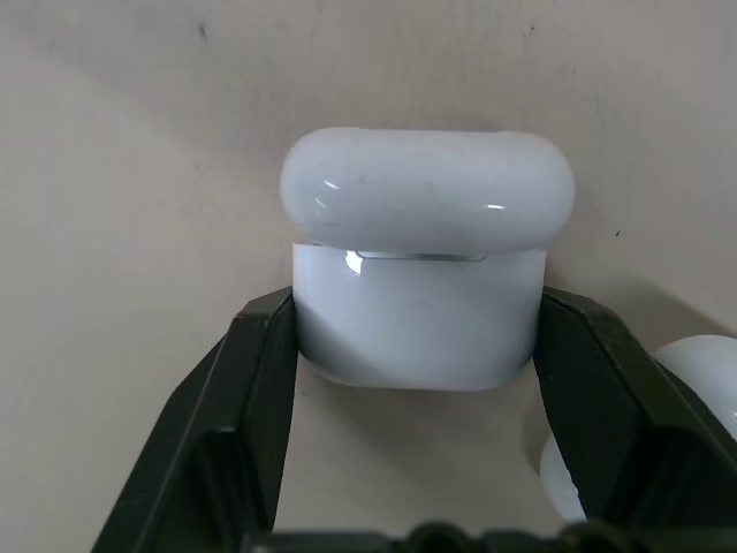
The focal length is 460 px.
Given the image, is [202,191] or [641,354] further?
[202,191]

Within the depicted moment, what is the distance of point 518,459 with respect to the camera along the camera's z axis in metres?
0.093

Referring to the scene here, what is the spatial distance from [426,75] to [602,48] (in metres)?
0.036

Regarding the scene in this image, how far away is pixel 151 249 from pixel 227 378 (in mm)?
50

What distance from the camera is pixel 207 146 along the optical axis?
0.320 ft

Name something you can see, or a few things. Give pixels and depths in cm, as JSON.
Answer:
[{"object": "small glossy white rounded case", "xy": [422, 327], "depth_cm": 8.2}]

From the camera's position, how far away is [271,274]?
3.76 inches

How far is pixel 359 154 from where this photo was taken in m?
0.071

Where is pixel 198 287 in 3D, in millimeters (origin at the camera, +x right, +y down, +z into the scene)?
(-37, 2, 99)

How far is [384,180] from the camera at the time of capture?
0.229ft

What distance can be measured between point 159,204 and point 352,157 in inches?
2.07

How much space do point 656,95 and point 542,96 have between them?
0.077 ft

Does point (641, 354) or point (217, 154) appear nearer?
point (641, 354)

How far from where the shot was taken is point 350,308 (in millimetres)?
84

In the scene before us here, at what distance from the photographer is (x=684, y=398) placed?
0.064 meters

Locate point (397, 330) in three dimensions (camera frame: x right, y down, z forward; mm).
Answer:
(5, 9, 82)

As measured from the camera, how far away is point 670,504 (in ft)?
0.209
